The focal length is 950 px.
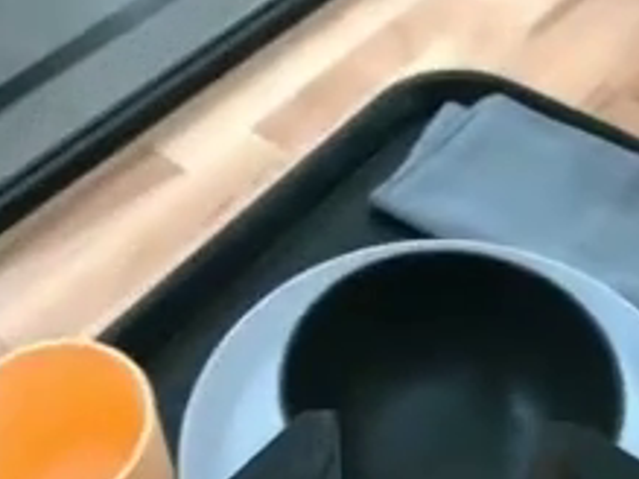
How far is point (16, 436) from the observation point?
16.66 inches

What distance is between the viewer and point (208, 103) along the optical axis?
0.67 metres

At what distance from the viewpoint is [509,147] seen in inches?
23.60

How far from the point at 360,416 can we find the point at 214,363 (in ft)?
0.27

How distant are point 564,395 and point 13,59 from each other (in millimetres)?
2002

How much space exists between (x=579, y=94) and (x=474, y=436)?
299 mm

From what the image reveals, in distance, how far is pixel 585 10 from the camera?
2.384 feet

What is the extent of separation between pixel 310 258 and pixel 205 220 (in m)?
0.07

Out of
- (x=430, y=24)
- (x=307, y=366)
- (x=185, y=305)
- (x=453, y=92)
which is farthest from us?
(x=430, y=24)

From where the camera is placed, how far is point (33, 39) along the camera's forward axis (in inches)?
88.87

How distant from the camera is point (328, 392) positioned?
0.45 m

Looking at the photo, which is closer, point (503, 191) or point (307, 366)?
point (307, 366)

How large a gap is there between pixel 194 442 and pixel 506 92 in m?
0.32

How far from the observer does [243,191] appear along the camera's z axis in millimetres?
609

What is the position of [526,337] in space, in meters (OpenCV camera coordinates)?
(0.102, 0.048, 0.460)

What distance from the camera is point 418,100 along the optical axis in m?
0.64

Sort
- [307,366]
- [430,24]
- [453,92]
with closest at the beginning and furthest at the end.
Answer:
[307,366]
[453,92]
[430,24]

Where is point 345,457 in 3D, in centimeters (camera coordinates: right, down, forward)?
(1.3, 10.4, 44.5)

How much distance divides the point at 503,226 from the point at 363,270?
133 mm

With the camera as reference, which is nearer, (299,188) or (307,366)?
(307,366)

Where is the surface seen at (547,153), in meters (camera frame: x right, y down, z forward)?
(0.144, -0.053, 0.593)

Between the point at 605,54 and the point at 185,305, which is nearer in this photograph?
the point at 185,305

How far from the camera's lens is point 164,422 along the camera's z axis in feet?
1.62
